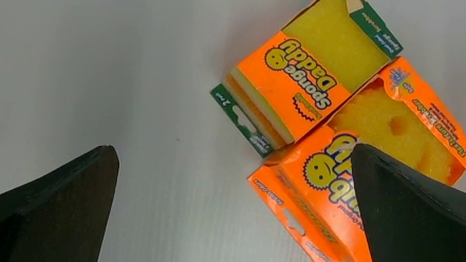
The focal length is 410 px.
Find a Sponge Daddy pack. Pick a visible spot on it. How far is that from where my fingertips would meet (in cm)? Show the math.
Where the fingertips would meet: pixel (232, 156), depth ≈ 14.9 cm
Sponge Daddy pack: pixel (280, 92), depth ≈ 28.9 cm
Forward = object depth - fingertip depth = 28.9 - 14.9 = 14.0 cm
Right of the fingertips ≈ 3.4 cm
Down from the fingertips ≈ -2.7 cm
Total distance = √(forward² + right² + down²) = √(14.0² + 3.4² + (-2.7)²) = 14.7 cm
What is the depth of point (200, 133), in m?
0.325
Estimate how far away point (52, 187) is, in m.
0.102
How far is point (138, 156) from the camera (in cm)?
31.4
